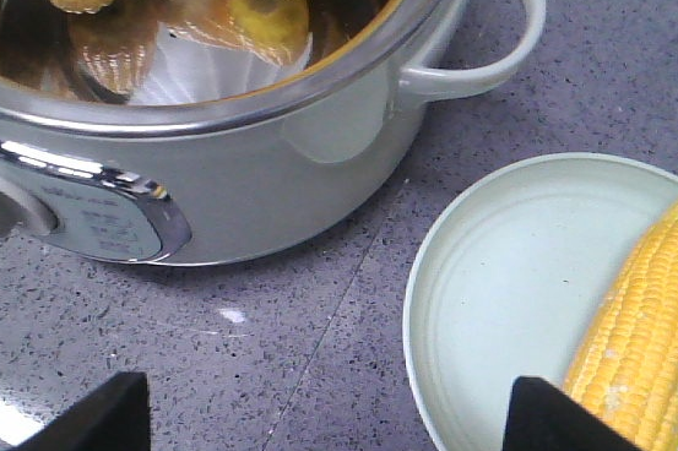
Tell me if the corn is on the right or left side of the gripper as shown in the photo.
right

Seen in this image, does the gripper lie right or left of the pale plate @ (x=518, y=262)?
left

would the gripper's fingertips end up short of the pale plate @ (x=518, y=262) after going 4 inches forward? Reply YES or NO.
YES.

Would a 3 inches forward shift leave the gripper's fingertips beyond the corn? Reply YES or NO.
NO.

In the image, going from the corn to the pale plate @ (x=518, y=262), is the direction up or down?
up

